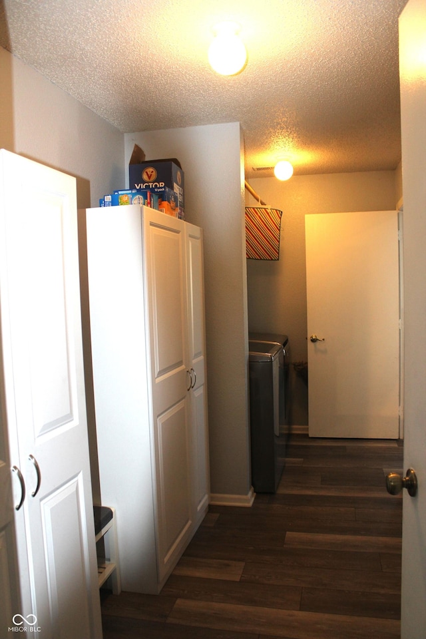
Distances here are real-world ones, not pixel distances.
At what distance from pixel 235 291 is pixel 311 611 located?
180 centimetres

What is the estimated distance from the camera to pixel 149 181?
2.85m

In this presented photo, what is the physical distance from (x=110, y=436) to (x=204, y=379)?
36.2 inches

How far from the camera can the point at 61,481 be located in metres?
1.64

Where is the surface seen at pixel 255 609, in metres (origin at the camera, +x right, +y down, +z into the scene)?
(0.19, 1.28, 2.25)

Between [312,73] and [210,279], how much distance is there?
135 centimetres

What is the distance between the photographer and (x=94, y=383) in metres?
2.39

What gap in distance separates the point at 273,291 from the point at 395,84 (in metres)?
2.56

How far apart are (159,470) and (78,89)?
1.90 m

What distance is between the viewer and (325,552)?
2.70 m

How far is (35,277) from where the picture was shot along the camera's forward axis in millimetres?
1553

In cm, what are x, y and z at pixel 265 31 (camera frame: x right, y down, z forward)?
(21, -114, 203)

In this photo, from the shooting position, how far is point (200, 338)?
3084mm

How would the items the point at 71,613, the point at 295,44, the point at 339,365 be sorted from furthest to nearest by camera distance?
the point at 339,365 → the point at 295,44 → the point at 71,613

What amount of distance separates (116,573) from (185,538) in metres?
0.47

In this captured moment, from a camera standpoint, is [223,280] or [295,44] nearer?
[295,44]

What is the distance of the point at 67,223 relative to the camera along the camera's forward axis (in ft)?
5.61

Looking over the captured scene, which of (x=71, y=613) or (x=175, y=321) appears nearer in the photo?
(x=71, y=613)

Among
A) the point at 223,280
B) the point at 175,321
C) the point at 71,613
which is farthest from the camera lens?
the point at 223,280

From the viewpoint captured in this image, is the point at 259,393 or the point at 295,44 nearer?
the point at 295,44

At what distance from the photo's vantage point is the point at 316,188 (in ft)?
15.9

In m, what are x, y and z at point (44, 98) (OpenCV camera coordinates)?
(-0.78, -1.03, 2.38)

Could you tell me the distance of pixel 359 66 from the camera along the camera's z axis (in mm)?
2373
